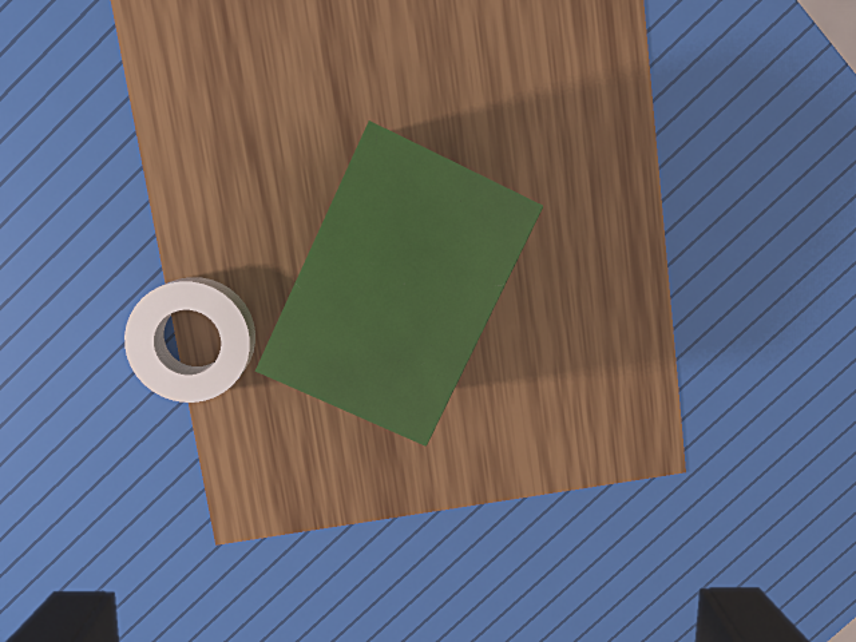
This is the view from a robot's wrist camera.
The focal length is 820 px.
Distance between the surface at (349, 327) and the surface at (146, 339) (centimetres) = 12
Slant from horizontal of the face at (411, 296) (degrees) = 0
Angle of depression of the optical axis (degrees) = 80
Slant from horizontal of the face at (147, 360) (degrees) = 0
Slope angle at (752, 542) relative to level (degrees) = 0
